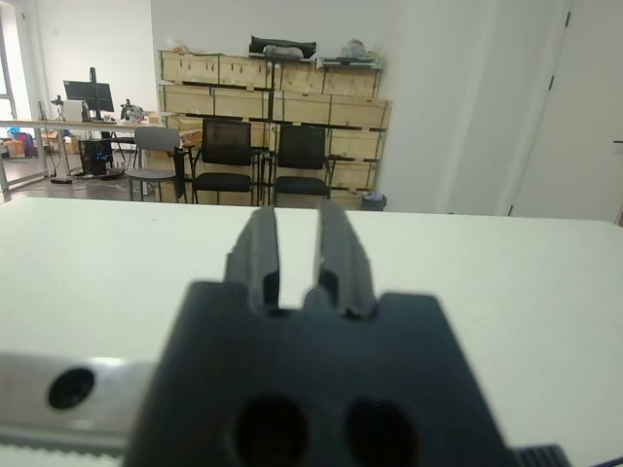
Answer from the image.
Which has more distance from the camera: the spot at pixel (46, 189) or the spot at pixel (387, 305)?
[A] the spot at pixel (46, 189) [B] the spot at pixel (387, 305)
A
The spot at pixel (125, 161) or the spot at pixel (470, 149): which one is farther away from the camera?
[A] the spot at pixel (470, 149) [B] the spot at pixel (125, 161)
B
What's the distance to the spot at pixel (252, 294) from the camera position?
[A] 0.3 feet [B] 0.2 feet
B
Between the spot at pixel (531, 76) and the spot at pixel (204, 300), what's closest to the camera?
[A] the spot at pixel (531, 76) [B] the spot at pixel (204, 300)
B
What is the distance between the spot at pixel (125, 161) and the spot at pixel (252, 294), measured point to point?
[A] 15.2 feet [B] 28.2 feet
A
